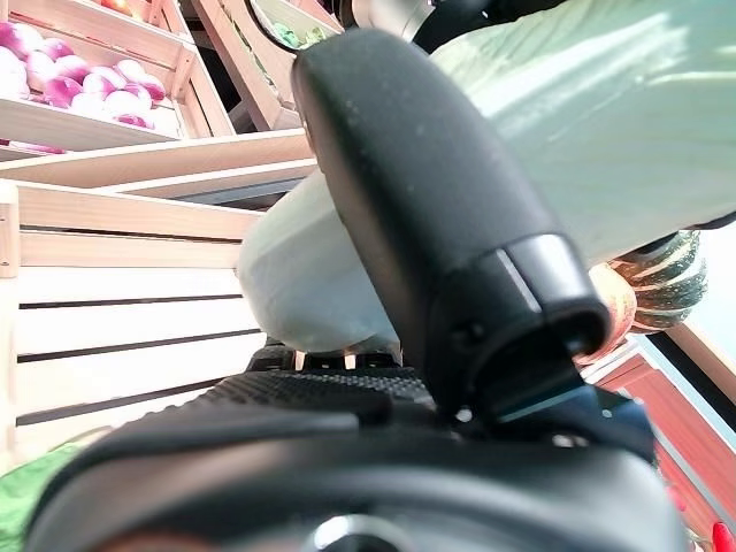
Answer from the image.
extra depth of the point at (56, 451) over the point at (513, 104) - 8.4 inches
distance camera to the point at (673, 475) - 18.4 inches
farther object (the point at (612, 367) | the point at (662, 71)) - the point at (612, 367)
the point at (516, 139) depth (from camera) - 3.5 inches
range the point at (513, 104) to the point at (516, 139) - 0.4 inches
